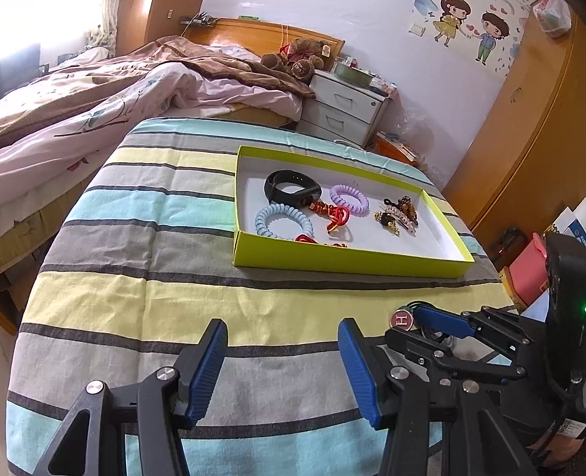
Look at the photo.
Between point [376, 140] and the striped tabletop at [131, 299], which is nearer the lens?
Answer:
striped tabletop at [131, 299]
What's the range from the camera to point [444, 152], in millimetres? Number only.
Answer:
1445
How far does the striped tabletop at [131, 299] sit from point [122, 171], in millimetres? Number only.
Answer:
168
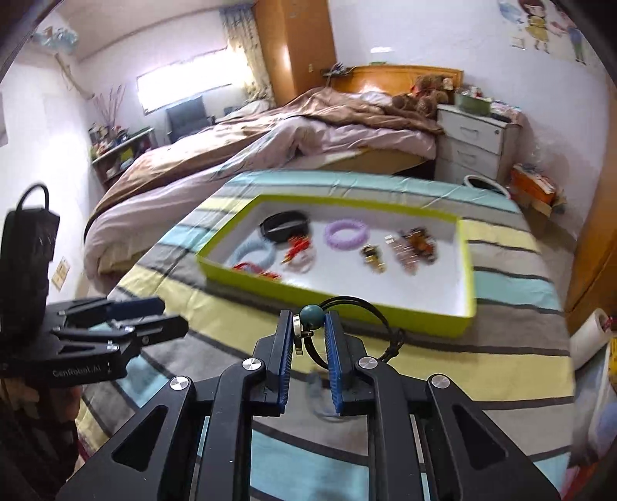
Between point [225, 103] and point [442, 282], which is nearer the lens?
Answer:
point [442, 282]
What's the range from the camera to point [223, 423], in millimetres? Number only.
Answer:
48
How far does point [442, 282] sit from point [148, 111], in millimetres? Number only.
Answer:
3096
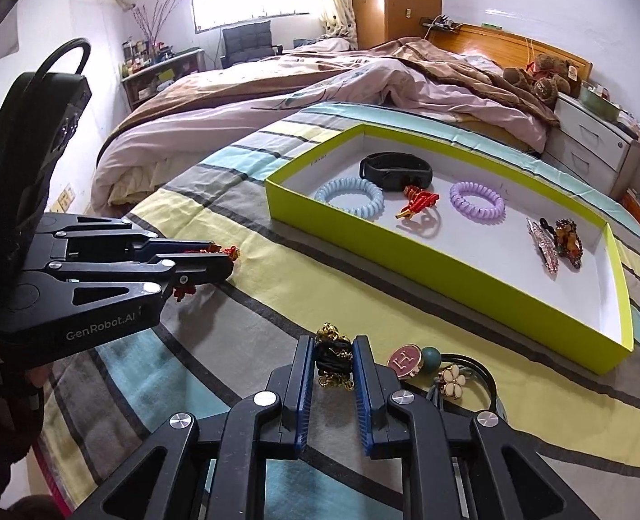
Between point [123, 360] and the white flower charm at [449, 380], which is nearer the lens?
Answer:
white flower charm at [449, 380]
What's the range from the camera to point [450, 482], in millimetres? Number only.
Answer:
42
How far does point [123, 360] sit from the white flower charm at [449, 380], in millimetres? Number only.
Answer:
187
